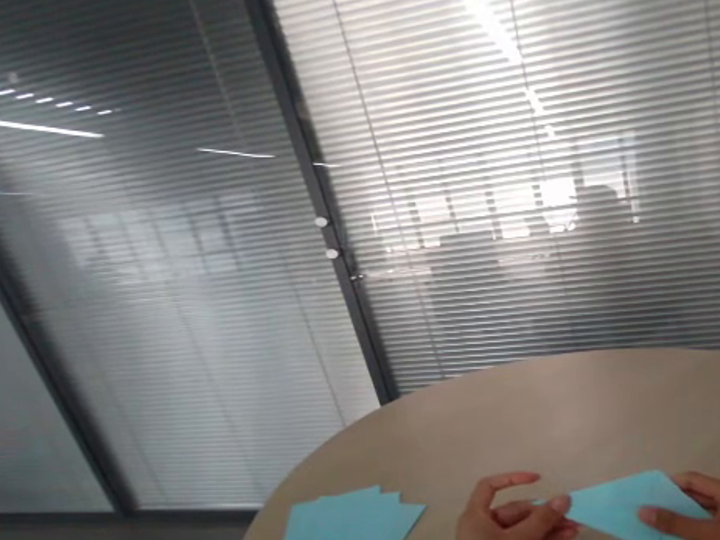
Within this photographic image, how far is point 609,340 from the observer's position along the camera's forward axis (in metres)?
1.194

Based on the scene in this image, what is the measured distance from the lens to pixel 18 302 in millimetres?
2011

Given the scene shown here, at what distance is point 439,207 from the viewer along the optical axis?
46.80 inches

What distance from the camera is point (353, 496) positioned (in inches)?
23.26

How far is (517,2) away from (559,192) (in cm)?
51.4

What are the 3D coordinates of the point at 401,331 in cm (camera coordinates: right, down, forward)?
(12.0, 22.5, 139.1)

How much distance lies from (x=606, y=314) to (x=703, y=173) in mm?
516

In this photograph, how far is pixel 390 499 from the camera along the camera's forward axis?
1.835ft

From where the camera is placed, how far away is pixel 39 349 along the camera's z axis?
79.15 inches

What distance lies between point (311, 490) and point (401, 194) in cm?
88.7

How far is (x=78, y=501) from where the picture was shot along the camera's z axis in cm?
225.0

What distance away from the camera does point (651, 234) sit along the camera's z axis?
1.028 metres

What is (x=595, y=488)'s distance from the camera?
1.120 feet

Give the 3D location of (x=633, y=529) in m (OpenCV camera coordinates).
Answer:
(0.198, 0.257, 0.313)

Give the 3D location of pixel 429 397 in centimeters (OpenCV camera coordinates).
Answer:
(11.9, 29.3, 84.3)
